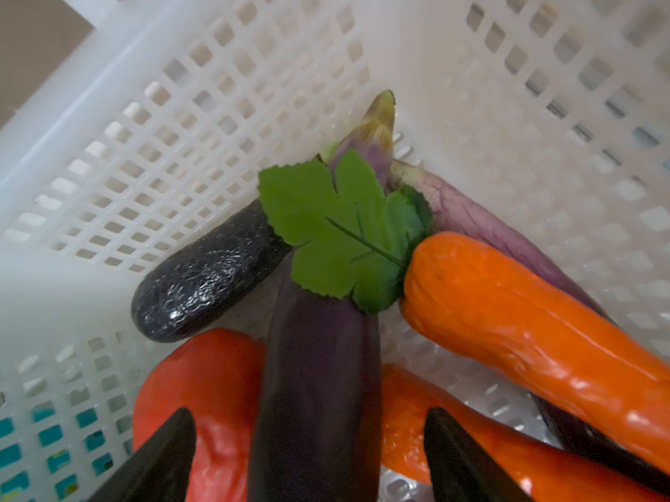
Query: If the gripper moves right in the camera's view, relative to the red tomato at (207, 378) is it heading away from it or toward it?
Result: away from it
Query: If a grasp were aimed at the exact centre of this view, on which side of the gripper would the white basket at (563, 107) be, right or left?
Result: right
